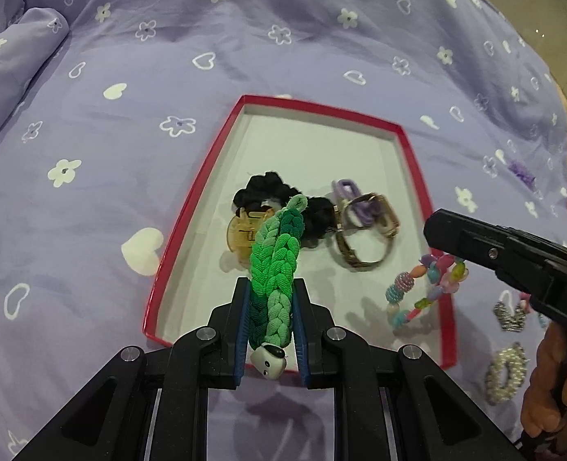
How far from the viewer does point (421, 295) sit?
0.188m

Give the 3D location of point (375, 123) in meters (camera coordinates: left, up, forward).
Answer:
(-0.121, 0.137, 0.291)

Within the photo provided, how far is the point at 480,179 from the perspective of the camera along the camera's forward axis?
0.300 meters

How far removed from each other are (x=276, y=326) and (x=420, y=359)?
0.203 feet

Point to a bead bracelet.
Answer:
(428, 288)

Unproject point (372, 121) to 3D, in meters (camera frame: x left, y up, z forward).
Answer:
(-0.116, 0.139, 0.289)

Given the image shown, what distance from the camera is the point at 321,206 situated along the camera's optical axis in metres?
0.206

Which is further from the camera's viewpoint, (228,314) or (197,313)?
(197,313)

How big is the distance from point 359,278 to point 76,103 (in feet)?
1.391

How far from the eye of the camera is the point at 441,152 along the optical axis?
308 mm

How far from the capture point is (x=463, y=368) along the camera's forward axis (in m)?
0.150

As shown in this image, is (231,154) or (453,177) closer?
(231,154)

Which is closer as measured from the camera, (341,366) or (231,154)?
(341,366)

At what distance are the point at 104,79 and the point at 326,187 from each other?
0.371m

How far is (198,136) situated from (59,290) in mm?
206

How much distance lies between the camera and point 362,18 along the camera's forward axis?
0.334m

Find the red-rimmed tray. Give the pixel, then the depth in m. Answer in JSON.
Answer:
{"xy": [183, 214], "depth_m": 0.178}

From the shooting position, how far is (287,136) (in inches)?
10.96

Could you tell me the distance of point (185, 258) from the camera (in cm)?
17.7
